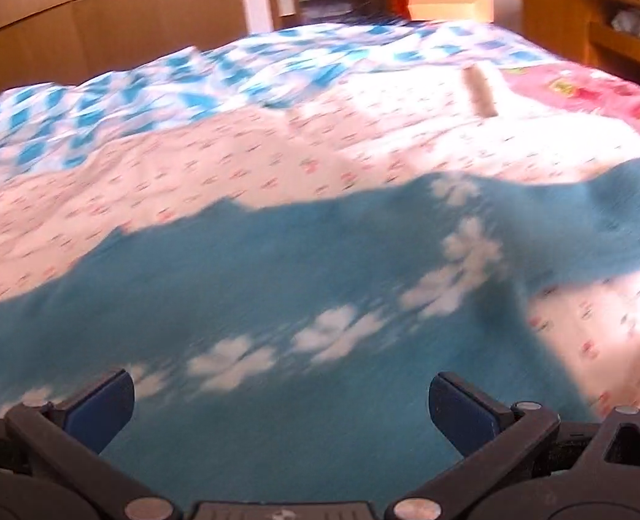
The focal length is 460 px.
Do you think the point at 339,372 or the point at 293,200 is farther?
the point at 293,200

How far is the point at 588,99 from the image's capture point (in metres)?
0.61

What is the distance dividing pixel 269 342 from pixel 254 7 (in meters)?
2.47

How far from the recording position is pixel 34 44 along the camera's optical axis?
1.71 m

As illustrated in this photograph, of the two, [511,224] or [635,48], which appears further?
[635,48]

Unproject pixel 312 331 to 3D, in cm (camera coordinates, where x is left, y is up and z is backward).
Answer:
(0.5, -4.7, -29.8)

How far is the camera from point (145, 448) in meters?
0.23

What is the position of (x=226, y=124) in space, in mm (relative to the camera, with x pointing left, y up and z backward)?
(123, 181, -586)

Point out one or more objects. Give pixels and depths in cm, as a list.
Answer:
- crumpled blue-and-white checked quilt (156, 100): 71.0 cm

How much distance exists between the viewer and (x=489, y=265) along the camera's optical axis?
0.990 feet

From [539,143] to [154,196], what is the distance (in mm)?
431

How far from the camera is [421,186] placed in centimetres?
38.9

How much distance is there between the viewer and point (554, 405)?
0.753ft

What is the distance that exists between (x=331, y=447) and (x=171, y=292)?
0.18 metres

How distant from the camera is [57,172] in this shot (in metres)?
0.58

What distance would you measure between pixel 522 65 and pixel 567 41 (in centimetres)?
78.2

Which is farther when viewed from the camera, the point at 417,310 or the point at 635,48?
the point at 635,48

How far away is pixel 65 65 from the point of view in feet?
6.01
